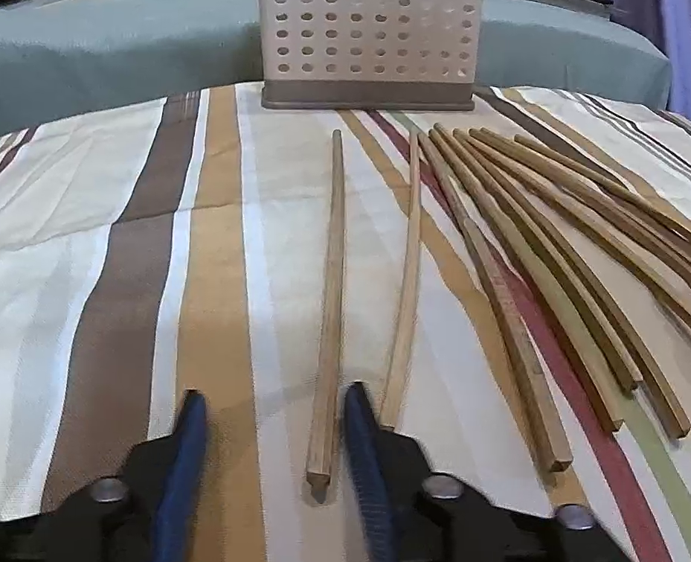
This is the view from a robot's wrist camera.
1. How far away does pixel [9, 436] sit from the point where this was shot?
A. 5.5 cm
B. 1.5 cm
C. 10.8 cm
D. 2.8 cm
C
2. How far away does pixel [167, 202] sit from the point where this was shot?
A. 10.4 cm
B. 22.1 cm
B
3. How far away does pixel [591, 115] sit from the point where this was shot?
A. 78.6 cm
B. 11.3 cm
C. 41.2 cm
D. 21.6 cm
C
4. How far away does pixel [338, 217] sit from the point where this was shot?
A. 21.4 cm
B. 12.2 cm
A
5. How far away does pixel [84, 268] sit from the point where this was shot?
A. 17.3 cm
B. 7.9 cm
A
